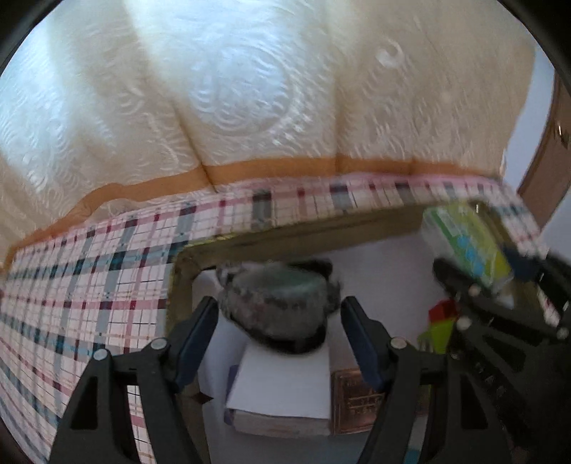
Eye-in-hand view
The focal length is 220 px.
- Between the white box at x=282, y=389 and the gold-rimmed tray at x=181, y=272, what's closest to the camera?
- The white box is in front.
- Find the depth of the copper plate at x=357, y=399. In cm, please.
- Estimated at 9.8 cm.
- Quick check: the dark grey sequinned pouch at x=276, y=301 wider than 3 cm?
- yes
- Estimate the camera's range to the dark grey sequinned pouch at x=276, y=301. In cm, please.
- Around 9.3 cm.
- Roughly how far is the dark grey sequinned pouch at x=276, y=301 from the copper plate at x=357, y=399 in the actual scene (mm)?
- They're about 81 mm apart.
